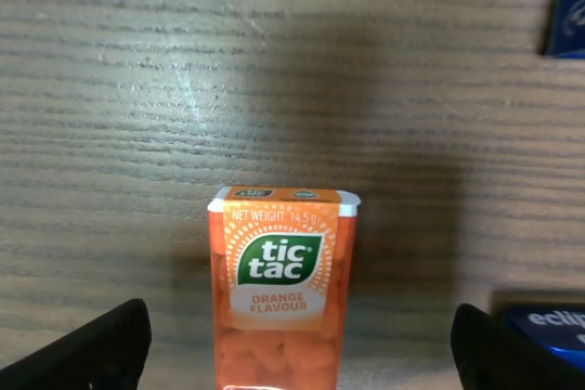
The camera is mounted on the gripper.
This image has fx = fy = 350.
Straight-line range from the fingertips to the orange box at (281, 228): 3 cm.
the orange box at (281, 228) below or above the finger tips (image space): Above.
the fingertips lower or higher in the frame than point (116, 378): Higher.
